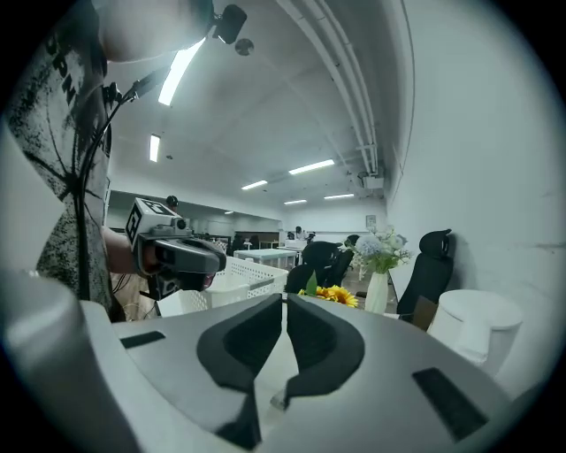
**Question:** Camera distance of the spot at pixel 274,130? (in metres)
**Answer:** Maybe 2.923 metres.

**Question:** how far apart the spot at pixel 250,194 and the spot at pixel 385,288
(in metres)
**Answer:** ~6.411 metres

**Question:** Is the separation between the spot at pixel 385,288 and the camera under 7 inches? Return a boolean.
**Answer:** false

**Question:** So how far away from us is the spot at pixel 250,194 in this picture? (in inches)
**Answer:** About 243.3 inches from the camera.

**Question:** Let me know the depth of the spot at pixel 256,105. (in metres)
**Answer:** It's about 2.172 metres away.

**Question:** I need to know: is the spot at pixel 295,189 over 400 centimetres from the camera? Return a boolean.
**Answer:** true

